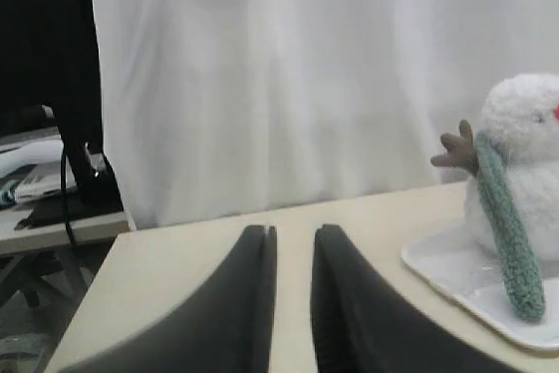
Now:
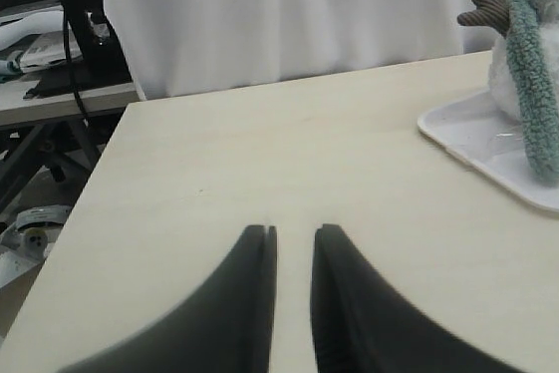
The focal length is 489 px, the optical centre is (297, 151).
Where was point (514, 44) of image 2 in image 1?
[484, 185]
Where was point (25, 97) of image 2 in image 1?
[16, 227]
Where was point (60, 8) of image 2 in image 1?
[58, 137]
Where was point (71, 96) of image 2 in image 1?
[62, 226]
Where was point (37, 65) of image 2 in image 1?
[31, 195]
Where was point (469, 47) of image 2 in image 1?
[445, 178]
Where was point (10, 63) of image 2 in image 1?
[5, 193]
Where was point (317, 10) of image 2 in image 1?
[303, 146]
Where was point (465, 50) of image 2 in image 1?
[442, 181]
